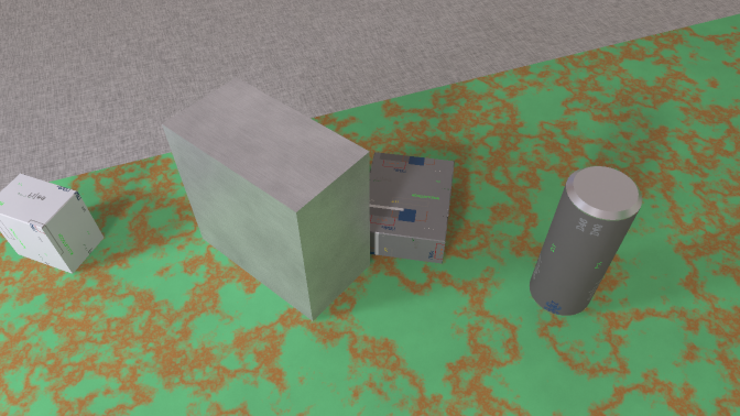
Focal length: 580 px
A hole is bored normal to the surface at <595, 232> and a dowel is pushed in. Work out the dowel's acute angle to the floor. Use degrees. approx. 0 deg
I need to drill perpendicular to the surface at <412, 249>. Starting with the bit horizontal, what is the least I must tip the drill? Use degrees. approx. 0 deg
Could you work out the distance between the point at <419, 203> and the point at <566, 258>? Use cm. approx. 15.1 cm
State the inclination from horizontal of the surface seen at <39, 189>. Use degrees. approx. 0 deg
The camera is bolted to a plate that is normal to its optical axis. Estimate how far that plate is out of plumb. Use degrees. approx. 48 deg
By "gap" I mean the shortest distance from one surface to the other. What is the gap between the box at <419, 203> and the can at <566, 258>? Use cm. approx. 8.0 cm
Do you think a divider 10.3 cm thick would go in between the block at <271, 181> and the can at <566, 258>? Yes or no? yes
